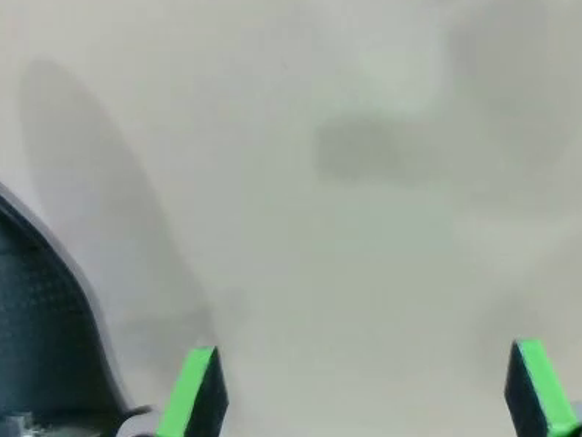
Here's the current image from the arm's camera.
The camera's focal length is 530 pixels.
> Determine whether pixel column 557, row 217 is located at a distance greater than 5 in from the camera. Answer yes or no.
yes
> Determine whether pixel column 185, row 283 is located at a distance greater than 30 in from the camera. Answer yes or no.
no
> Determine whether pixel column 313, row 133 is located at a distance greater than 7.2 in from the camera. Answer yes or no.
yes
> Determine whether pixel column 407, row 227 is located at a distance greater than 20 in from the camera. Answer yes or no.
no
